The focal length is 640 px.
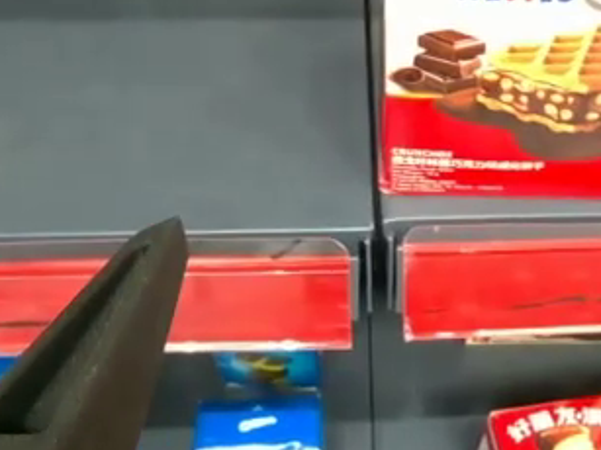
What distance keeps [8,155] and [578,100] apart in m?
0.223

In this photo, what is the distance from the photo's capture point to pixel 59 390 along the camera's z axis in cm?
8.7

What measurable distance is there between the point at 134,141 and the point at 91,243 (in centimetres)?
5.2

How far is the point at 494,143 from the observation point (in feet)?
0.711

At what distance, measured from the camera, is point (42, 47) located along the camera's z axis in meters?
0.325

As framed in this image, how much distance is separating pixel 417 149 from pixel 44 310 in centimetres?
15.2

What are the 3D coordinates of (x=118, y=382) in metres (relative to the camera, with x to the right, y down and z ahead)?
(-0.025, 0.023, 0.094)

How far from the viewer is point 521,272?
9.09 inches

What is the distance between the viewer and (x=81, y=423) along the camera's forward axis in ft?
0.270

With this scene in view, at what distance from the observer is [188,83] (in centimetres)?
30.0

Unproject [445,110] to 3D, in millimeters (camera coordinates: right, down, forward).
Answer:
(48, -38, 209)

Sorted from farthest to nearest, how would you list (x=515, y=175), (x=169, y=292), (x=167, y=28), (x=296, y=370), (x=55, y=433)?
(x=296, y=370) > (x=167, y=28) > (x=515, y=175) > (x=169, y=292) > (x=55, y=433)

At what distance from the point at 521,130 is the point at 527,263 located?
5.1 cm

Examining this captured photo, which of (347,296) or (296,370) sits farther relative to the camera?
(296,370)

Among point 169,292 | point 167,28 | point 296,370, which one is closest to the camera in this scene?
point 169,292

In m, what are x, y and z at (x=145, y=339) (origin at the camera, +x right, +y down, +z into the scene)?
(-0.024, 0.018, 0.104)

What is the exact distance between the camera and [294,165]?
262mm

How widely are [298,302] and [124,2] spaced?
0.636ft

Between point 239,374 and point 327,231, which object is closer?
point 327,231

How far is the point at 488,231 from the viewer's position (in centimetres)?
23.3

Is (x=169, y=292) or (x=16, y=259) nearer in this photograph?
(x=169, y=292)

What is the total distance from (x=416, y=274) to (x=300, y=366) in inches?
14.56

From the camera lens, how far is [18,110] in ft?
0.976
